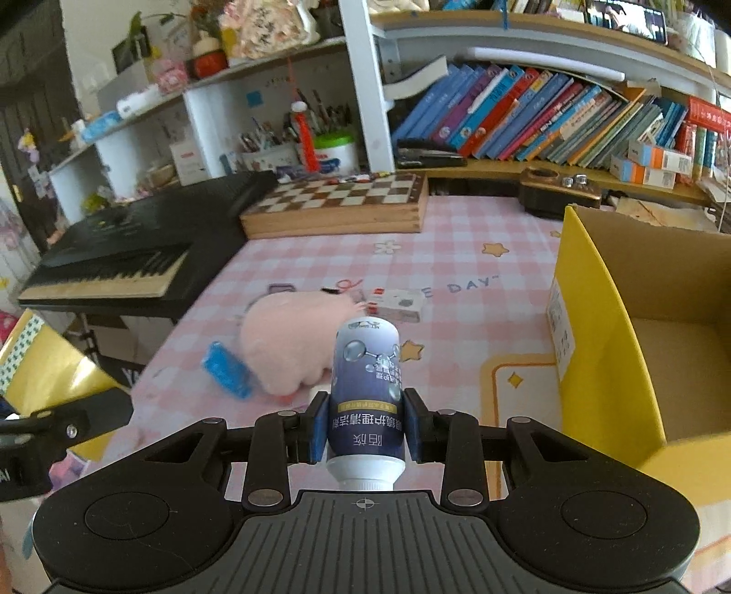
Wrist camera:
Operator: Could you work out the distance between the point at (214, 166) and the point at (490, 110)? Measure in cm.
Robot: Roughly 61.8 cm.
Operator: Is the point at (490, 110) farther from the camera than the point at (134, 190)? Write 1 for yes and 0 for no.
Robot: 0
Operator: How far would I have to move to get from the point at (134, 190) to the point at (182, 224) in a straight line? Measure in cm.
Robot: Around 51.2 cm.
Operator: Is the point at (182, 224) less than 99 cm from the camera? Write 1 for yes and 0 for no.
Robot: 1
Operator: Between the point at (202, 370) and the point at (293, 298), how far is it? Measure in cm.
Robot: Approximately 14.2 cm.
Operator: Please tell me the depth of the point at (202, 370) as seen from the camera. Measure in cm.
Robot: Maybe 32.3 cm.
